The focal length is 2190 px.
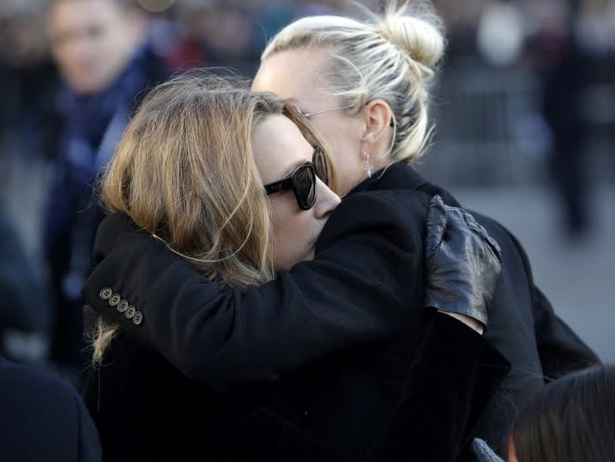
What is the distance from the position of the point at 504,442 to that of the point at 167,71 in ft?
19.2

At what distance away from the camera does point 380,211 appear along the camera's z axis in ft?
14.1

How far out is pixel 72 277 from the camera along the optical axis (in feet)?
30.8

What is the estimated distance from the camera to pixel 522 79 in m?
23.3

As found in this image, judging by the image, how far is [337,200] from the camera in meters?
4.65

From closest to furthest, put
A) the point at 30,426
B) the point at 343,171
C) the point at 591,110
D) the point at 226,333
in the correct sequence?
1. the point at 30,426
2. the point at 226,333
3. the point at 343,171
4. the point at 591,110

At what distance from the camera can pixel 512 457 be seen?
3790 millimetres

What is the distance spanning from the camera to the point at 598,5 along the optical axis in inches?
857

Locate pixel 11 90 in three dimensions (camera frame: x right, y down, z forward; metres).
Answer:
(-3.56, -1.69, 26.33)

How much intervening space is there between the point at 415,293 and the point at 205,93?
0.66m

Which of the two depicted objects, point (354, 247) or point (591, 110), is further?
point (591, 110)

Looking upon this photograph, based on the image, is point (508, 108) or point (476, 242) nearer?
point (476, 242)

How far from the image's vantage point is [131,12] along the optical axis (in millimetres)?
12055

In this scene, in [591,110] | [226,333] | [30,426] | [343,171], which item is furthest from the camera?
[591,110]

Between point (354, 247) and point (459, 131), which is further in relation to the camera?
point (459, 131)

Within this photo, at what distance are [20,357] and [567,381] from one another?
5907 millimetres

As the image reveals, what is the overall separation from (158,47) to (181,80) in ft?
18.7

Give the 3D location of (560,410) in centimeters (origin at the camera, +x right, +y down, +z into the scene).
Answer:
(43, 30, 368)

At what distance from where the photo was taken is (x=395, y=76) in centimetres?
548

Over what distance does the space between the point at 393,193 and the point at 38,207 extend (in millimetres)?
19984

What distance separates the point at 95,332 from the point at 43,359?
19.5ft

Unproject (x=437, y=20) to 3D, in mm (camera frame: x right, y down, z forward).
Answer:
(381, -614, 6395)

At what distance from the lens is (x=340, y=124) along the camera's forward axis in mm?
5327
